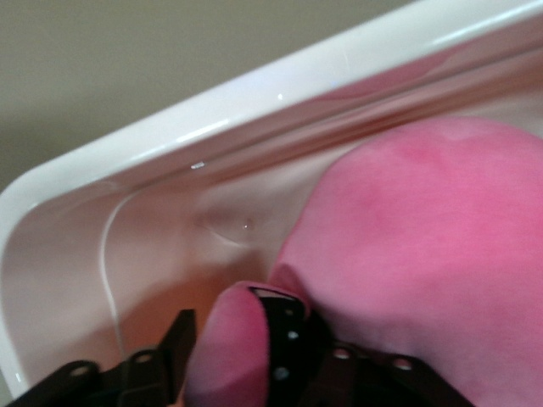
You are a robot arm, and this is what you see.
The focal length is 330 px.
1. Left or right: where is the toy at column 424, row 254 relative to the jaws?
right
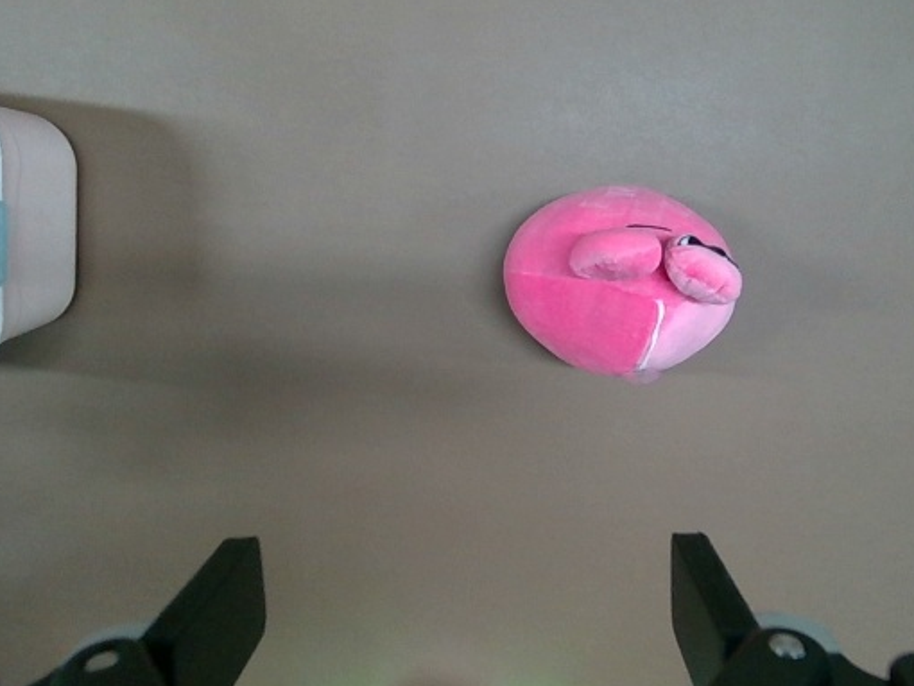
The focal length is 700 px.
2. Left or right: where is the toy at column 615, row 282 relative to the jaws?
right
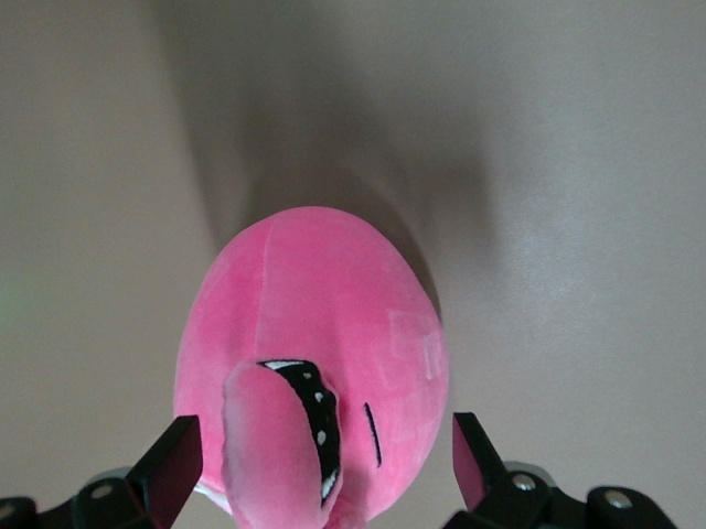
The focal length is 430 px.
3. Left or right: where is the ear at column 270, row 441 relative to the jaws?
left
